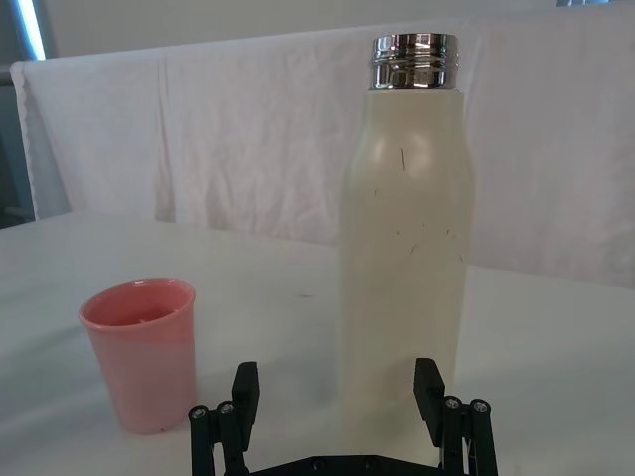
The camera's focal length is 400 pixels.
The distance separating the surface at <132, 285> and the surface at <67, 18> is roughly 126 cm.
From where the picture was taken, the surface at <574, 127> is about 47 cm away.
The camera sees the surface at <67, 18> at a depth of 116 cm.
The estimated depth of the surface at <132, 285> from the camera is 27 cm.
In this image, the depth of the surface at <290, 60> is roughly 60 cm.
The surface at <290, 60> lies at a distance from the surface at <86, 349> of about 48 cm.
Measured point to point, the surface at <599, 333> and the surface at <509, 142> are 26 cm apart.
Between the surface at <509, 142> and the surface at <599, 333>, the one lying at greater depth is the surface at <509, 142>.
